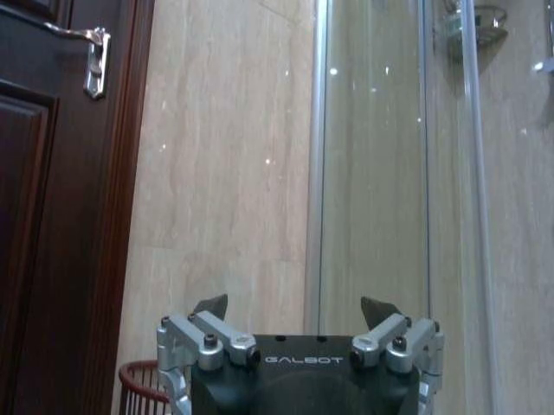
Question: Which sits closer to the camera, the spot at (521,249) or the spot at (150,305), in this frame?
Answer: spot at (150,305)

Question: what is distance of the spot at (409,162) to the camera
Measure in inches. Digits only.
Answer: 25

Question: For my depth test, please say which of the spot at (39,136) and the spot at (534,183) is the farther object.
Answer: spot at (534,183)

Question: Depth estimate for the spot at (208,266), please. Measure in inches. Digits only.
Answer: 29

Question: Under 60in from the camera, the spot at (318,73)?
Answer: Yes.

